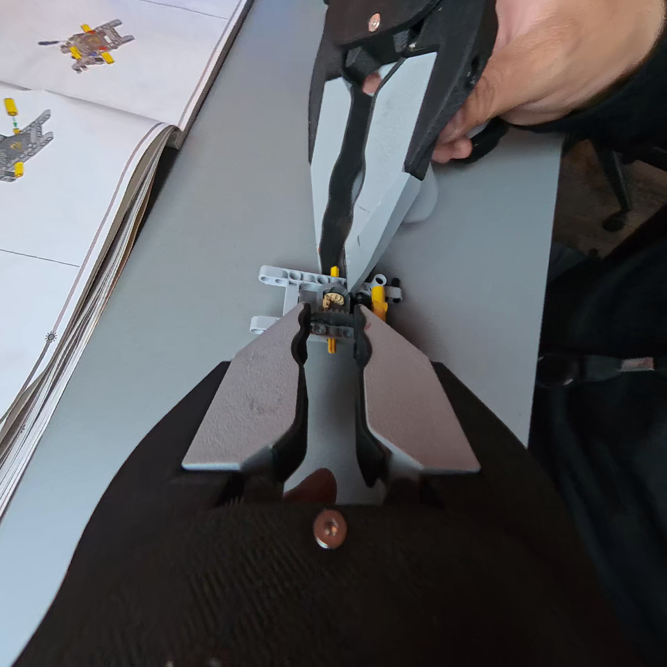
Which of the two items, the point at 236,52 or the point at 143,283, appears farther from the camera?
the point at 236,52

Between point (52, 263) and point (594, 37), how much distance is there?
0.29 m

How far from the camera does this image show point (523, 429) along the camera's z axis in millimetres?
162

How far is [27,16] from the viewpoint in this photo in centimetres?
21.8

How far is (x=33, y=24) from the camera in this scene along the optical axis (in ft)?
0.71

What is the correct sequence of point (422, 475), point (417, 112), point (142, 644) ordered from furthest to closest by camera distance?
point (417, 112), point (422, 475), point (142, 644)

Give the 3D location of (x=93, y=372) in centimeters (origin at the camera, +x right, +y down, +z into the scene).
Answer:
(-13.1, 2.2, 15.3)

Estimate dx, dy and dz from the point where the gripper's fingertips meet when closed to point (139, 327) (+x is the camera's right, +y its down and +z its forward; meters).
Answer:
(-0.112, 0.011, 0.010)

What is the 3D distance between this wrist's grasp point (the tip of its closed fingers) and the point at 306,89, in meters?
0.20

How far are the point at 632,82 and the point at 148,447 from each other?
0.894 ft

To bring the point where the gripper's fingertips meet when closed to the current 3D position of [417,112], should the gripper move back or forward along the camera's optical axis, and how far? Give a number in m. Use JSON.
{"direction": "back", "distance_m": 0.039}

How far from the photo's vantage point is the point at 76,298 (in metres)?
0.15

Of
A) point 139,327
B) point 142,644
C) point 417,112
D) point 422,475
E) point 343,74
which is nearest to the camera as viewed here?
point 142,644

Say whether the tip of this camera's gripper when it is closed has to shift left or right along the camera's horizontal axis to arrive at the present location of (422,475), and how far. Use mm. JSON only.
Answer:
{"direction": "right", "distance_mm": 20}

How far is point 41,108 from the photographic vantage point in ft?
0.60

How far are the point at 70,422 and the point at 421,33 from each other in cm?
23.9

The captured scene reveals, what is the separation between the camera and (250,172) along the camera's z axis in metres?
0.20

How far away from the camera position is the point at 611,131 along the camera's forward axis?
0.20 m

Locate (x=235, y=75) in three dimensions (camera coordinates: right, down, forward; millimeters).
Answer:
(-79, -208, 225)

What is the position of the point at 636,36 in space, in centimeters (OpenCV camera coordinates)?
(14.1, -13.8, 13.0)

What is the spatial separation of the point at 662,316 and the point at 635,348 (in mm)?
22

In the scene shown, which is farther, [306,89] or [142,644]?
[306,89]

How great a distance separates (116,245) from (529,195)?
0.952ft

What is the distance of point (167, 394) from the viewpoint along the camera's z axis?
0.502 feet

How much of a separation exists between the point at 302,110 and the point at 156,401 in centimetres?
23.4

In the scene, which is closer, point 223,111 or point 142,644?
point 142,644

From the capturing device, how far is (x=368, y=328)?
0.366 feet
